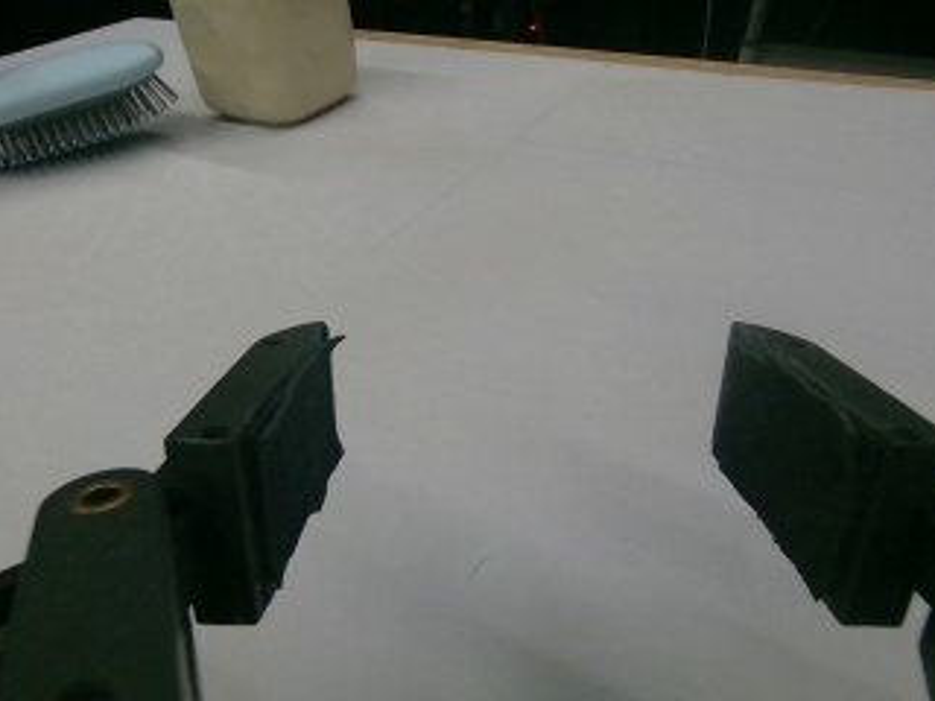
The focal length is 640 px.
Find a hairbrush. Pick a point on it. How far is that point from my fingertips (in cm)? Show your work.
Where the fingertips would meet: at (525, 387), depth ≈ 11.2 cm
Hairbrush: at (45, 94), depth ≈ 32.5 cm
Ahead = object depth - fingertip depth = 32.5 - 11.2 = 21.3 cm
Right of the fingertips ≈ -23.1 cm
Down from the fingertips ≈ -13.8 cm
Straight-line distance = √(ahead² + right² + down²) = √(21.3² + (-23.1)² + (-13.8)²) = 34.3 cm
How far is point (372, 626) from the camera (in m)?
0.14
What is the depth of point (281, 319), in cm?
22.5
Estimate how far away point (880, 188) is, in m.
0.28
